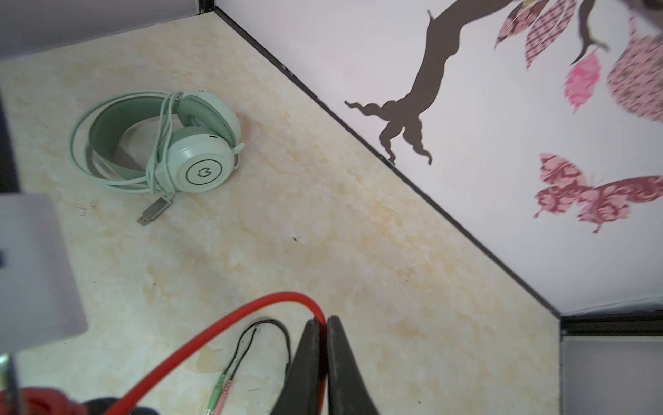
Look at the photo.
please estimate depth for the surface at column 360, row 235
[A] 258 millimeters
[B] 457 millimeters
B

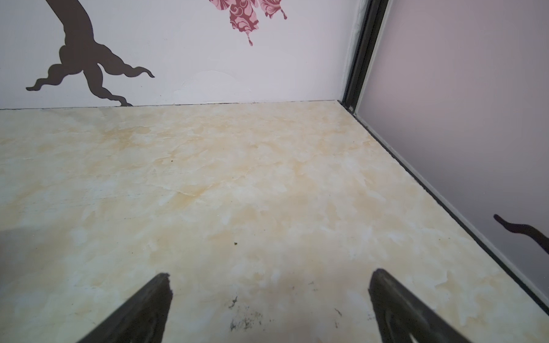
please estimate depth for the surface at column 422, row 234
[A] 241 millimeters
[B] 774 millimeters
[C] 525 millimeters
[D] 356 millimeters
A

